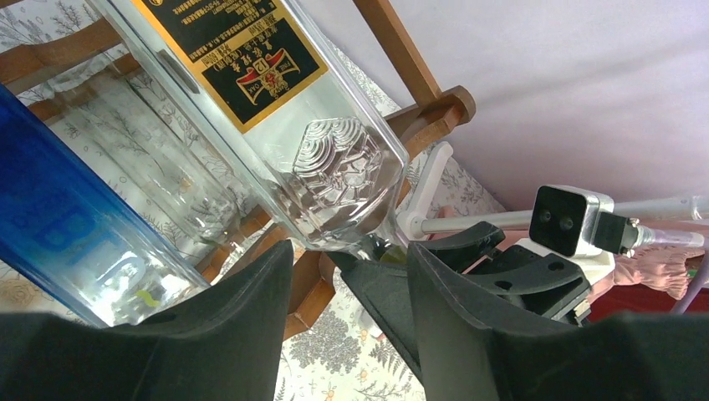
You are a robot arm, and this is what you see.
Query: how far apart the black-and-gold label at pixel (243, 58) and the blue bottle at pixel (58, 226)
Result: 15.7 cm
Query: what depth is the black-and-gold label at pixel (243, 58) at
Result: 14.0 cm
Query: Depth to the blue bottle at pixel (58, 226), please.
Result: 20.3 cm
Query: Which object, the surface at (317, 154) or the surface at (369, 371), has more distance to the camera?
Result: The surface at (369, 371)
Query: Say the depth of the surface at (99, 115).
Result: 36.4 cm
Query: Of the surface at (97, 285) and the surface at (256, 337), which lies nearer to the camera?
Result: The surface at (256, 337)
